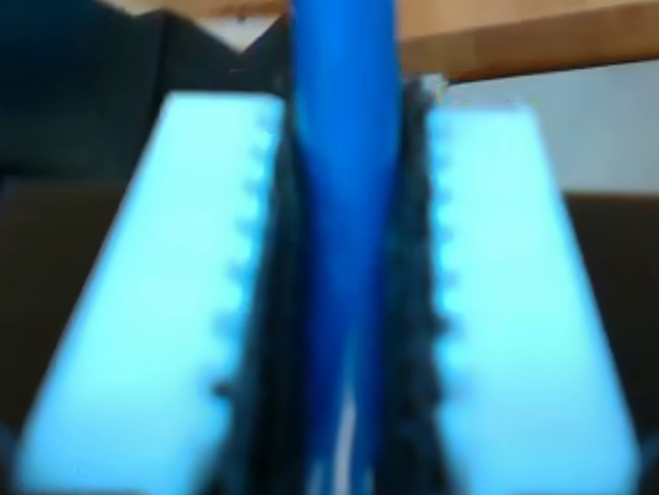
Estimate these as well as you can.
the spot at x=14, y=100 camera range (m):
1.23
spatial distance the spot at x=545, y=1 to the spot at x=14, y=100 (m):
0.61
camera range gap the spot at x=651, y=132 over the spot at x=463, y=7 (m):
1.28
